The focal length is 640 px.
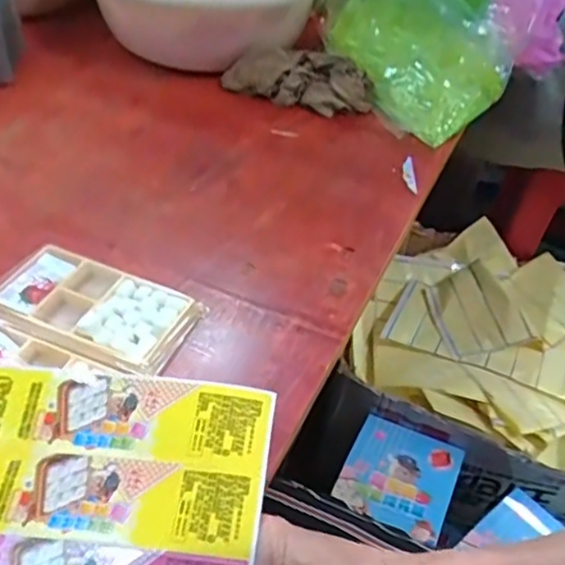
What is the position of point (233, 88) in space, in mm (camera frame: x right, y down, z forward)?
(-51, -203, 693)

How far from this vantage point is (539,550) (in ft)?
1.030

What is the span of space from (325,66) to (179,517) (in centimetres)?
50.7

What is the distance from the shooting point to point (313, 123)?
0.664m

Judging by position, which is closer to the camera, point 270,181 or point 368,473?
point 270,181

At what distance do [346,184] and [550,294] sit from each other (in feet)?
2.246

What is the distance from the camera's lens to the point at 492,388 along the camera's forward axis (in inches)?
36.97

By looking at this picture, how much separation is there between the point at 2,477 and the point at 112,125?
40.8 centimetres

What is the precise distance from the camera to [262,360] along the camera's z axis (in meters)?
0.439

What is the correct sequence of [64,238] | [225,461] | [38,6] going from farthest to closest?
[38,6], [64,238], [225,461]

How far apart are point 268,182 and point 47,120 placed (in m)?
0.230

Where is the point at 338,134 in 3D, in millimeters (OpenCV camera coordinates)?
(56, -147, 650)

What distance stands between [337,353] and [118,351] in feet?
0.483

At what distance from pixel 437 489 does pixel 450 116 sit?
1.565 ft

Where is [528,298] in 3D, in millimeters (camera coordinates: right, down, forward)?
(436, 28, 1131)

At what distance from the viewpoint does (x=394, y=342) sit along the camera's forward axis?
3.383 ft

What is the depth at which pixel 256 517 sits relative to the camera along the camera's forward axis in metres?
0.291

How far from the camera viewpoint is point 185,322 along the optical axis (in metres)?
0.453

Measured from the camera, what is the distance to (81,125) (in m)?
0.635

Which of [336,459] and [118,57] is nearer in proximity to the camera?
[118,57]

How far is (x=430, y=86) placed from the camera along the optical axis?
25.22 inches

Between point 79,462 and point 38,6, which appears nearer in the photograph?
point 79,462

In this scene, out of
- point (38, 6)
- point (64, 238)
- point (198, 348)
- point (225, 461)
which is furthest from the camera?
point (38, 6)
